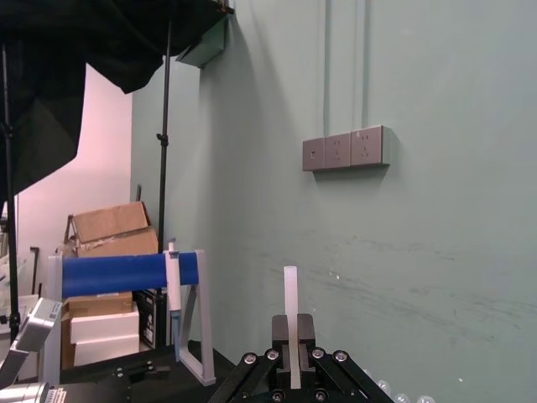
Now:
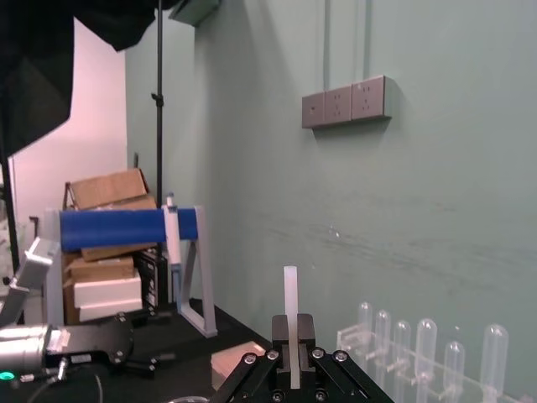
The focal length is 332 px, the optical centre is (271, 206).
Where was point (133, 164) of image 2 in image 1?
[136, 195]
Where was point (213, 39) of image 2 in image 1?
[218, 80]
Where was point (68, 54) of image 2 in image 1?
[78, 95]
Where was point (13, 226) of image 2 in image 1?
[14, 260]
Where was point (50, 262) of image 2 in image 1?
[52, 324]
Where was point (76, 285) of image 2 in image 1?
[73, 320]
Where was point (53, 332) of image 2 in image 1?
[49, 391]
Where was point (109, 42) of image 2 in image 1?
[118, 85]
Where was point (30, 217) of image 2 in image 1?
[31, 248]
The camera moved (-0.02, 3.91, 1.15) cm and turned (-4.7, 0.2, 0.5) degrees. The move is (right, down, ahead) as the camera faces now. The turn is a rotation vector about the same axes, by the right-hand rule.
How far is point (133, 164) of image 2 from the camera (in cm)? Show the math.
Match in image 1: (136, 195)
Lens distortion: small
Corrected for the turn = (136, 195) rotated by (4.7, -0.2, -0.5) degrees = (134, 169)
Shift in y = 169 - 164 = 5 px, too small to triangulate
Depth by eye: about 237.6 cm
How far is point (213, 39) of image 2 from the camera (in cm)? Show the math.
Match in image 1: (218, 80)
Lens distortion: small
Corrected for the turn = (218, 80) rotated by (4.7, -0.2, -0.5) degrees = (214, 48)
Shift in y = 48 - 39 = 9 px, too small to triangulate
Depth by eye: about 135.7 cm
